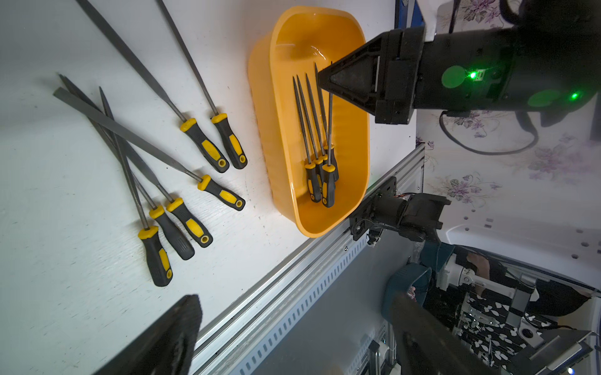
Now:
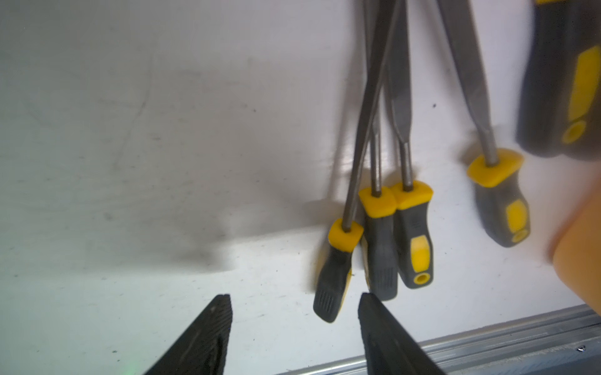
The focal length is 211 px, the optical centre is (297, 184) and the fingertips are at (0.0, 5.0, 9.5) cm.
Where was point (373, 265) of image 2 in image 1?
[171, 241]
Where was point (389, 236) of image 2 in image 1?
[171, 224]
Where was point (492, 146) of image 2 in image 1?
[200, 175]
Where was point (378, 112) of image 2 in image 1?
[137, 177]
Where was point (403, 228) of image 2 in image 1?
[177, 218]
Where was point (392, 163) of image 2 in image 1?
[160, 194]
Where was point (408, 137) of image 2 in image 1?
[158, 182]
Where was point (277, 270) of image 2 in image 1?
[121, 272]
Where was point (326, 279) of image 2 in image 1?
[150, 259]
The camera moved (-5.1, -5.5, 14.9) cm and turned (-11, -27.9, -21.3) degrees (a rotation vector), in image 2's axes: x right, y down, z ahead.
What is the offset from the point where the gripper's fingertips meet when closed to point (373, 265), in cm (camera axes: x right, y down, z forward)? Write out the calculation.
Same point in image 1: (171, 241)
Lens distortion: small
With the camera's turn undone = (171, 241) rotated by (11, 27.9, 21.3) degrees = (283, 170)
Shift in y = 170 − 265 = -95 px
Pixels from centre = 170 − 184 = -14 px
Depth = (focal length × move down − pixels from centre × move ahead) ÷ shift = (211 × (-5.5) − (-14) × 14.9) ÷ (-95) = (-1160.5 − (-208.6)) ÷ (-95) = -951.9 ÷ (-95) = 10.0 cm
Right of the camera ≈ 3.6 cm
Down from the camera ≈ 3.6 cm
From the fingertips = (right, down, depth) − fingertips = (3.6, 3.6, 10.0) − (0.0, 5.0, 9.5) = (3.6, -1.4, 0.5) cm
If I closed now, would that point be between the fingertips? maybe
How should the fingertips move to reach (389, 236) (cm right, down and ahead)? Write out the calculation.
Same point in image 1: (171, 224)
Lens distortion: small
With the camera's turn undone = (171, 224) rotated by (11, 27.9, 21.3) degrees = (287, 157)
Shift in x = 287 − 389 = -102 px
Pixels from centre = 287 − 297 = -10 px
Depth = (focal length × move right − pixels from centre × move ahead) ÷ shift = (211 × (-5.1) − (-10) × 14.9) ÷ (-102) = (-1076.1 − (-149)) ÷ (-102) = -927.1 ÷ (-102) = 9.1 cm
Right of the camera ≈ 4.0 cm
Down from the camera ≈ 2.1 cm
From the fingertips = (right, down, depth) − fingertips = (4.0, 2.1, 9.1) − (0.0, 5.0, 9.5) = (4.0, -2.9, -0.4) cm
If I closed now, would that point be between the fingertips? no
